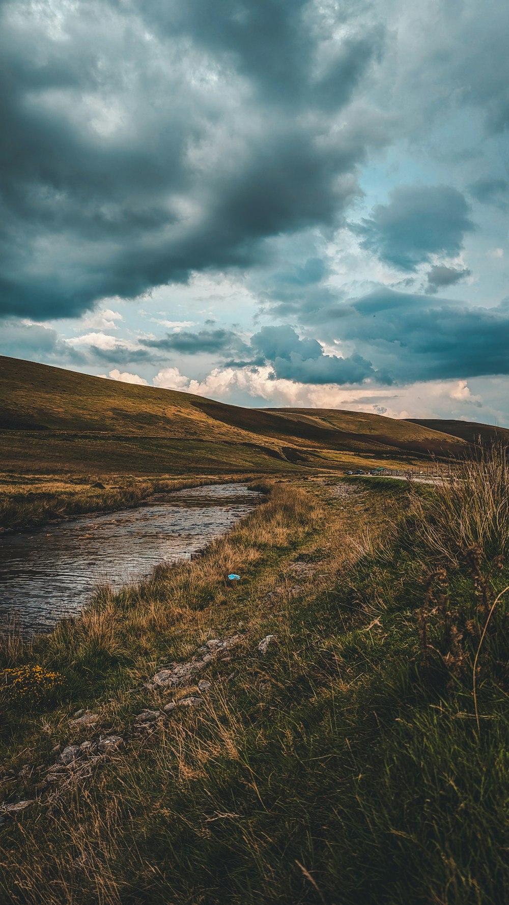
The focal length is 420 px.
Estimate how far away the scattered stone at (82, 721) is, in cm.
527.3
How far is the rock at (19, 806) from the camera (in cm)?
403.9
